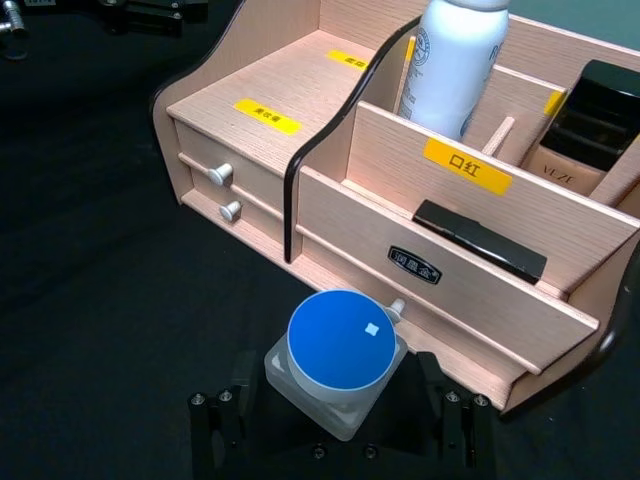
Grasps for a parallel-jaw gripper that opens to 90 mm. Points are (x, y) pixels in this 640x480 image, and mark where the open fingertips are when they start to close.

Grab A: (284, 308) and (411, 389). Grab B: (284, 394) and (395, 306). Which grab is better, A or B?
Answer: A

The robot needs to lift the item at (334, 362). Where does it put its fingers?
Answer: [[252, 340], [404, 378]]

